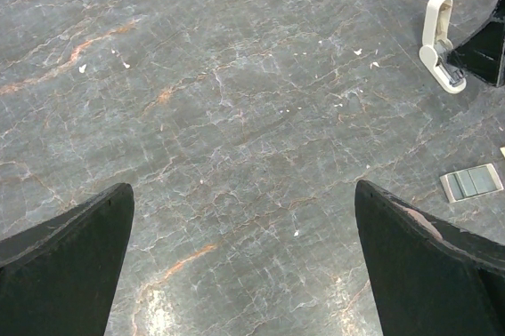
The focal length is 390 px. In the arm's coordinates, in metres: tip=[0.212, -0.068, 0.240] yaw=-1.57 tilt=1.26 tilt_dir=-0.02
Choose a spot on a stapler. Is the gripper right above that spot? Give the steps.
Stapler: pixel (442, 44)
Where the gripper would land: (230, 252)
Gap right in the image ≈ 0.242 m
Gap up in the image ≈ 0.228 m
Image right, in the arm's axes = (cos(yaw), sin(yaw)) = (cos(-1.57), sin(-1.57)) = (0.001, -1.000)
Image up, in the arm's axes = (-sin(yaw), cos(yaw)) = (1.000, 0.001)
Move = gap right * image right + gap up * image up = 0.242 * (0.001, -1.000) + 0.228 * (1.000, 0.001) = (0.228, -0.242) m
New position = tip + move = (0.212, -0.068) + (0.228, -0.242) = (0.440, -0.310) m
Distance to move = sqrt(0.228^2 + (-0.242)^2) = 0.332 m
Lined up (within 0.02 m)? 0.332 >= 0.02, so no
